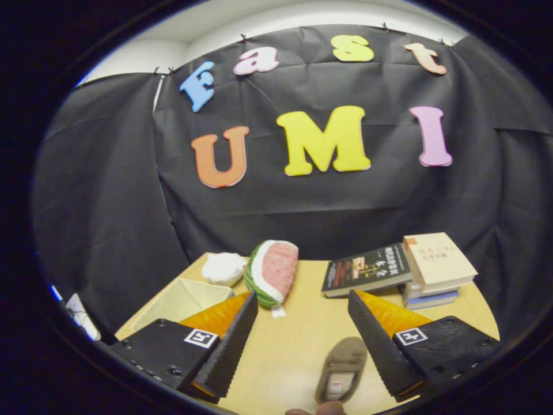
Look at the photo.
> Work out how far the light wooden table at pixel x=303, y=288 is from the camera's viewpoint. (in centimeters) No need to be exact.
56cm
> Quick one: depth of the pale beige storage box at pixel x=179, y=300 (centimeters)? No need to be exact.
42cm
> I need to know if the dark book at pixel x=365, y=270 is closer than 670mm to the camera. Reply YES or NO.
YES
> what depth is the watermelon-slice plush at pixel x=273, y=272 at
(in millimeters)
503mm
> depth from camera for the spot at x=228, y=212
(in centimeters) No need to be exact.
91cm
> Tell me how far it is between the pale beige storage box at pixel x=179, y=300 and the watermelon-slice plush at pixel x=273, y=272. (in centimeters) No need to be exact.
31cm
